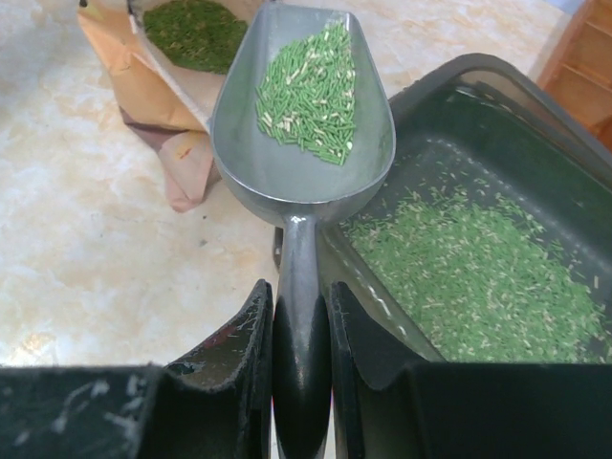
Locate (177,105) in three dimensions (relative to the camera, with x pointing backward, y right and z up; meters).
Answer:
(-0.345, -0.106, 0.102)

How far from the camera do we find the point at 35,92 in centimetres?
40.3

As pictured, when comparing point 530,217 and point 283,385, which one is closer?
point 283,385

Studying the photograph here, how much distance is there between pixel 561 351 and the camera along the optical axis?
1.121 ft

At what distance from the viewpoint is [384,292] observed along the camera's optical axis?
246 millimetres

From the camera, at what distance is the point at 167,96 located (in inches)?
13.24

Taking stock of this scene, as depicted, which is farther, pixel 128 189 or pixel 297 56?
pixel 128 189

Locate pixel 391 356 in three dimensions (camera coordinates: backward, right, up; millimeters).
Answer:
(-80, 17, -25)

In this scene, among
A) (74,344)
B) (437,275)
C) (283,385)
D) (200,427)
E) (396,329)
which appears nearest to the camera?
(200,427)

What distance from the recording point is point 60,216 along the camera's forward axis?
1.165 ft

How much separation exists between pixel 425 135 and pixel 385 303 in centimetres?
22.8

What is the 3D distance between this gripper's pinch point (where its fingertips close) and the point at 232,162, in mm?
64

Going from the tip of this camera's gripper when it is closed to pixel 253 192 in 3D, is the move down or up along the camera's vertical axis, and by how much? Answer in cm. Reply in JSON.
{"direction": "up", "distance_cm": 3.6}

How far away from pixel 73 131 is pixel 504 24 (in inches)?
20.13

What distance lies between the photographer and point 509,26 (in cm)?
51.1

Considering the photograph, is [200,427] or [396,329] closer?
[200,427]

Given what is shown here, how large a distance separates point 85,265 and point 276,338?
27.8 cm

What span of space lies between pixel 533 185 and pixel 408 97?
183mm

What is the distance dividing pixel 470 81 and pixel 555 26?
0.303 meters

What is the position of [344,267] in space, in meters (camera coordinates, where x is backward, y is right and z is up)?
(-0.246, 0.023, -0.023)

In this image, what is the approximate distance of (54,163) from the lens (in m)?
0.375

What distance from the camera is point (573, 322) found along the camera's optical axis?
354 mm

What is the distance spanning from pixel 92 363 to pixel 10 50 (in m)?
0.328

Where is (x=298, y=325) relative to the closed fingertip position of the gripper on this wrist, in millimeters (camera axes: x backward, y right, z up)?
(28, -3, -7)

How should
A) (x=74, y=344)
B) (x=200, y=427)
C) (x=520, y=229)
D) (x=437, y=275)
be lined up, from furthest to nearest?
(x=520, y=229) > (x=437, y=275) > (x=74, y=344) > (x=200, y=427)

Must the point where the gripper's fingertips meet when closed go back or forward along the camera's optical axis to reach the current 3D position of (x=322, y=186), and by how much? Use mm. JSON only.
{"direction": "forward", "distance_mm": 25}

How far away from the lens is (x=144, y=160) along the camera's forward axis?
38.5 centimetres
